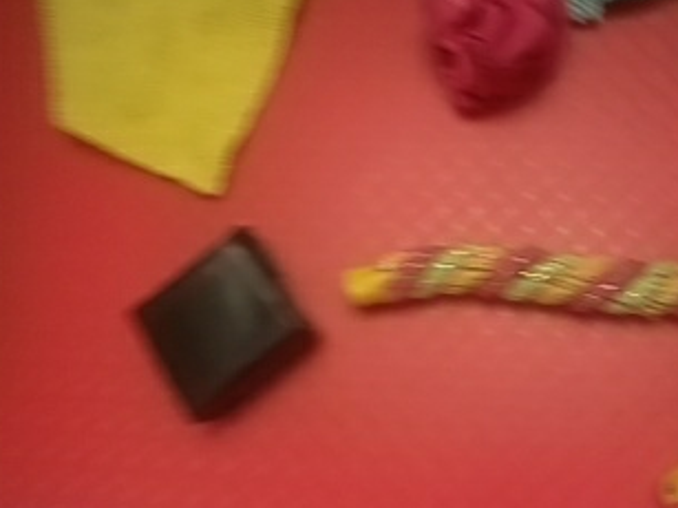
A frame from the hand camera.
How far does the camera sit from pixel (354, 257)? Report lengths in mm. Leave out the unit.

255

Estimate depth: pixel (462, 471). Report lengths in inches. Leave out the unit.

9.0

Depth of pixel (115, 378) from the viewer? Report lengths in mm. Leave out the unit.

265

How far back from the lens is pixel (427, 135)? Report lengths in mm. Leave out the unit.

260

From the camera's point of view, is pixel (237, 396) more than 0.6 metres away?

No

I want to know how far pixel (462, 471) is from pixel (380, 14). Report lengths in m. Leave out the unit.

0.167

